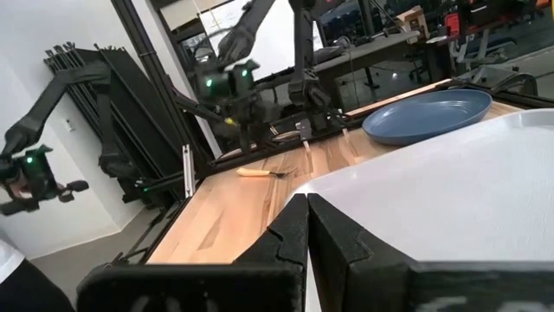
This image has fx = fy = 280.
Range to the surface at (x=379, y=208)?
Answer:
39.5 centimeters
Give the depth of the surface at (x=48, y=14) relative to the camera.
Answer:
262.7 centimeters
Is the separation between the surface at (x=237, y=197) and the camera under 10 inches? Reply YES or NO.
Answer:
NO
